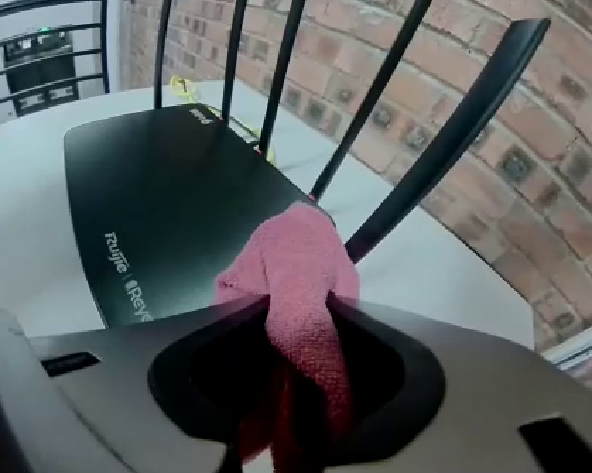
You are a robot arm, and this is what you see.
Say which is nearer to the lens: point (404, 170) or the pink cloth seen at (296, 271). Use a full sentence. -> Of point (404, 170) and the pink cloth seen at (296, 271), the shallower in depth is the pink cloth seen at (296, 271).
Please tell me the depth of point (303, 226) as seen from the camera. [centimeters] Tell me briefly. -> The distance between the lens and point (303, 226) is 11.5 cm.
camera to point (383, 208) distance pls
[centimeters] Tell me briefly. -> Point (383, 208) lies at roughly 9.5 cm from the camera.
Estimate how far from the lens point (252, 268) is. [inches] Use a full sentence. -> Relative to the camera, point (252, 268) sits at a depth of 4.8 in.
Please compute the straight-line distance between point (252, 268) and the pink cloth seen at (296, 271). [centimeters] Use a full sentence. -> The vector from point (252, 268) to the pink cloth seen at (296, 271) has a length of 2.9 cm.
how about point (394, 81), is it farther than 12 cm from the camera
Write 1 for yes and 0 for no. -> 1
